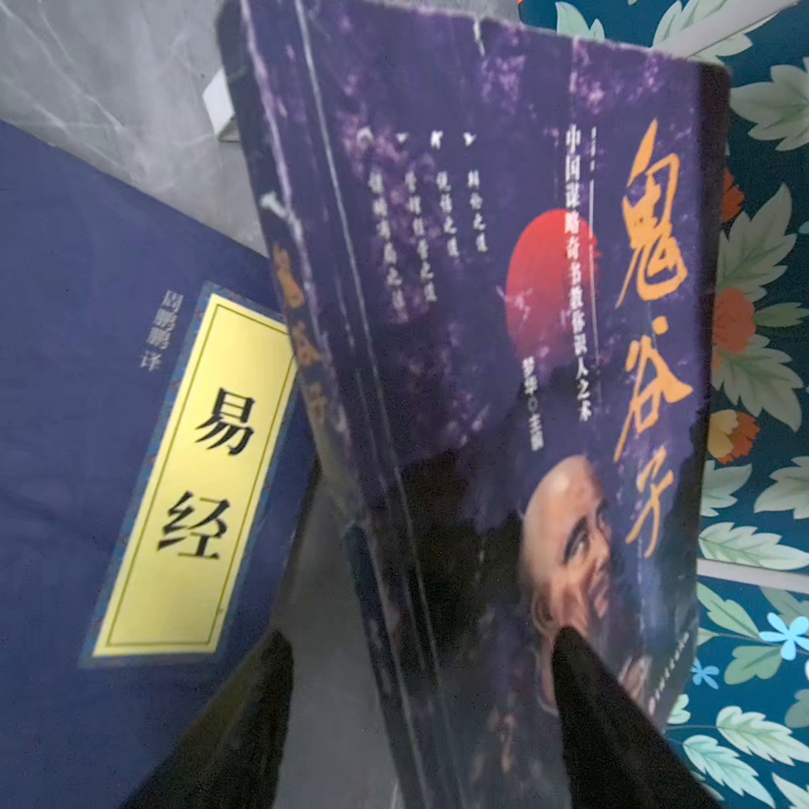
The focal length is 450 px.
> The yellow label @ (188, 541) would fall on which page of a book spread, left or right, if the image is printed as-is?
left
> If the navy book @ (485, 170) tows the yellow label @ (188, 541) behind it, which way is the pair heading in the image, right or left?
right
